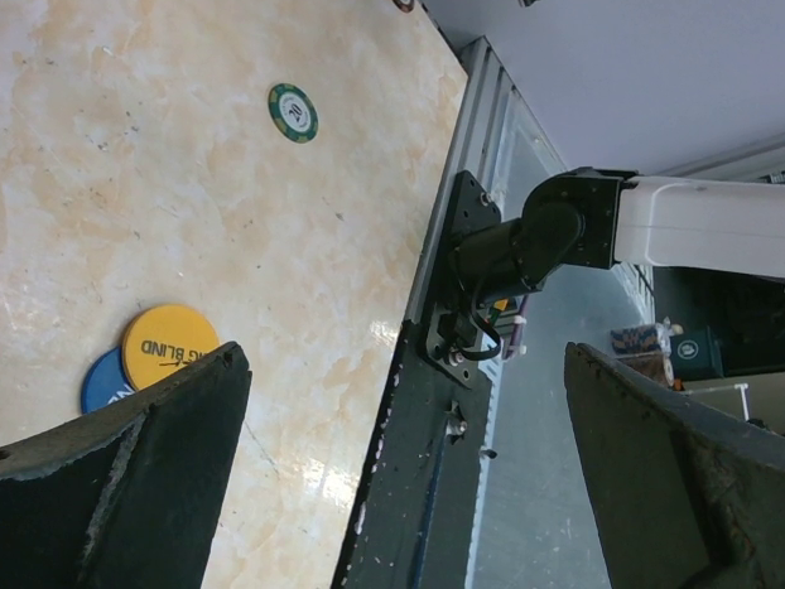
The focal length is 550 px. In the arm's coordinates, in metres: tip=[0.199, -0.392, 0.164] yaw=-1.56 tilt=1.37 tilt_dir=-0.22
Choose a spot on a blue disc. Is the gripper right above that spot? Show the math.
Blue disc: pixel (104, 381)
Going straight down, the gripper lands at: (154, 417)
Gap right in the image ≈ -0.026 m
Gap up in the image ≈ 0.011 m
Image right, in the arm's axes = (cos(yaw), sin(yaw)) = (cos(-1.56), sin(-1.56)) = (0.011, -1.000)
Image up, in the arm's axes = (-sin(yaw), cos(yaw)) = (1.000, 0.011)
Move = gap right × image right + gap up × image up = -0.026 × (0.011, -1.000) + 0.011 × (1.000, 0.011) = (0.011, 0.026) m
Target = tip + move = (0.199, -0.392) + (0.011, 0.026) = (0.210, -0.366) m
Distance to move = √(0.011² + 0.026²) = 0.028 m
Lined up (within 0.02 m)? 0.028 ≥ 0.02, so no
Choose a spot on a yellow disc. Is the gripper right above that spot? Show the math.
Yellow disc: pixel (171, 337)
Going straight down, the gripper lands at: (154, 417)
Gap right in the image ≈ -0.003 m
Gap up in the image ≈ 0.036 m
Image right, in the arm's axes = (cos(yaw), sin(yaw)) = (cos(-1.56), sin(-1.56)) = (0.011, -1.000)
Image up, in the arm's axes = (-sin(yaw), cos(yaw)) = (1.000, 0.011)
Move = gap right × image right + gap up × image up = -0.003 × (0.011, -1.000) + 0.036 × (1.000, 0.011) = (0.036, 0.003) m
Target = tip + move = (0.199, -0.392) + (0.036, 0.003) = (0.235, -0.389) m
Distance to move = √(0.036² + 0.003²) = 0.036 m
Lined up (within 0.02 m)? 0.036 ≥ 0.02, so no
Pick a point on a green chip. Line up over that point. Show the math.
Green chip: pixel (294, 115)
Going straight down, the gripper lands at: (154, 417)
Gap right in the image ≈ 0.054 m
Gap up in the image ≈ 0.201 m
Image right, in the arm's axes = (cos(yaw), sin(yaw)) = (cos(-1.56), sin(-1.56)) = (0.011, -1.000)
Image up, in the arm's axes = (-sin(yaw), cos(yaw)) = (1.000, 0.011)
Move = gap right × image right + gap up × image up = 0.054 × (0.011, -1.000) + 0.201 × (1.000, 0.011) = (0.202, -0.052) m
Target = tip + move = (0.199, -0.392) + (0.202, -0.052) = (0.401, -0.444) m
Distance to move = √(0.202² + (-0.052)²) = 0.209 m
Lined up before moving (within 0.02 m)? 0.209 ≥ 0.02, so no
